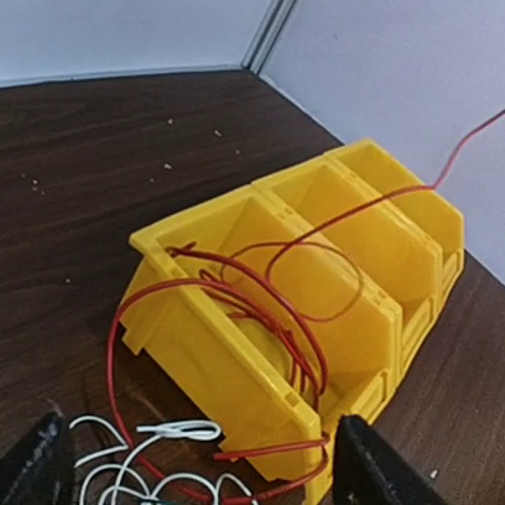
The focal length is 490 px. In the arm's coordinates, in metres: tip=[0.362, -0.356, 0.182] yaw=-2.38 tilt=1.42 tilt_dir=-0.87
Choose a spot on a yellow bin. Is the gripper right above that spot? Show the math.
Yellow bin: at (230, 365)
Spot straight below the gripper: below the picture
Offset right in the picture ≈ 0.058 m
Offset up in the picture ≈ 0.107 m
Picture right, in the arm's axes = (cos(yaw), sin(yaw)) = (cos(-2.38), sin(-2.38)) = (-0.724, -0.690)
Picture up, in the arm's axes = (-sin(yaw), cos(yaw)) = (0.690, -0.724)
Move = offset right * picture right + offset up * picture up = 0.058 * (-0.724, -0.690) + 0.107 * (0.690, -0.724) = (0.032, -0.117) m
Target = tip + move = (0.362, -0.356) + (0.032, -0.117) = (0.394, -0.473) m
Distance to move = sqrt(0.032^2 + (-0.117)^2) = 0.121 m
Lined up (within 0.02 m)? 0.121 >= 0.02, so no
